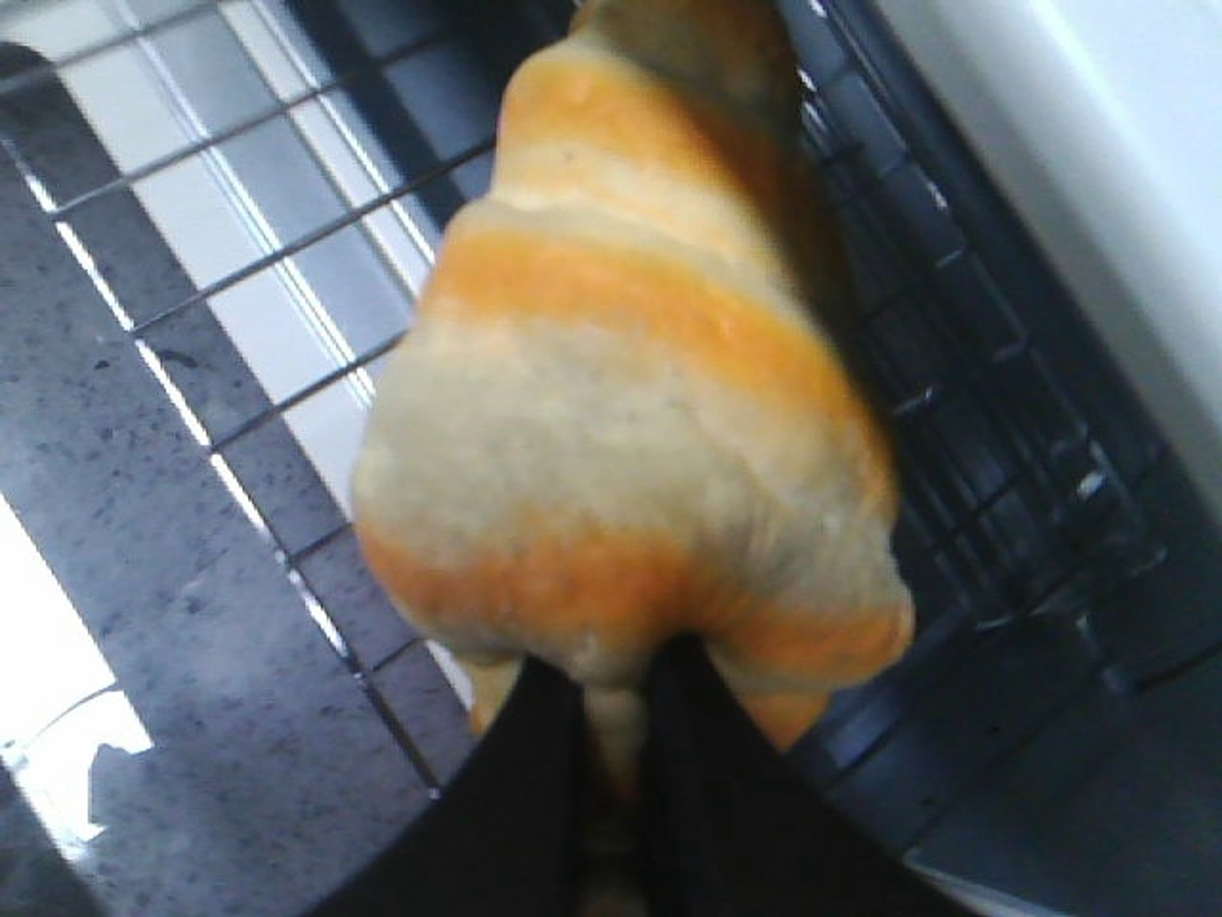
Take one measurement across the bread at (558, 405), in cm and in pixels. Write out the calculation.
Real size ≈ 6.5 cm
Endpoints: (364, 451), (831, 341)
Size in the image = √((831 - 364)² + (451 - 341)²) = 480 px
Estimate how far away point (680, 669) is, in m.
0.10
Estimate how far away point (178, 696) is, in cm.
21.5
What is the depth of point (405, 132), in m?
0.22
